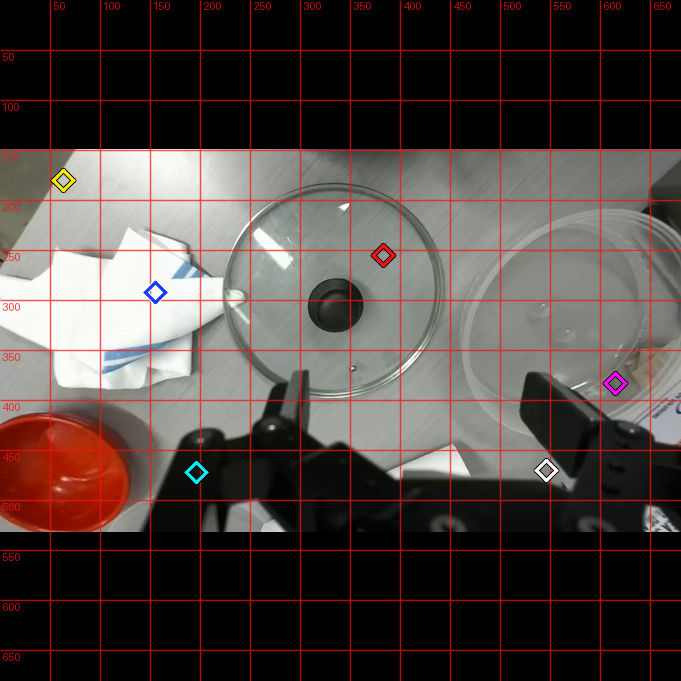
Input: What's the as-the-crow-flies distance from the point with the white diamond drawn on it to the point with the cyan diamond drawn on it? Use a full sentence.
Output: The estimated distance from the point with the cyan diamond drawn on it to the point with the white diamond drawn on it is 579 millimetres.
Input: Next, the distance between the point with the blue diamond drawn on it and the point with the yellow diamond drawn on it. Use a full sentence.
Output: The Euclidean distance from the point with the blue diamond drawn on it to the point with the yellow diamond drawn on it measures 142 millimetres.
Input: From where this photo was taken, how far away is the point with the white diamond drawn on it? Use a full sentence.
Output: Along the camera's viewing axis, the point with the white diamond drawn on it is 550 millimetres out.
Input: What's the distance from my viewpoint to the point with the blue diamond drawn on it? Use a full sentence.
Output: The estimated depth of the point with the blue diamond drawn on it from the camera is 393 millimetres.
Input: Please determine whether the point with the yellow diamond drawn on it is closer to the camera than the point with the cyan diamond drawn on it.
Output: No
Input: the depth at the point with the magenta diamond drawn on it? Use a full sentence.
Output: The depth of the point with the magenta diamond drawn on it is 510 millimetres.
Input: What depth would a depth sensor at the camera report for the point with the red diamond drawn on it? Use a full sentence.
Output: The point with the red diamond drawn on it has a depth from the camera of 432 millimetres.
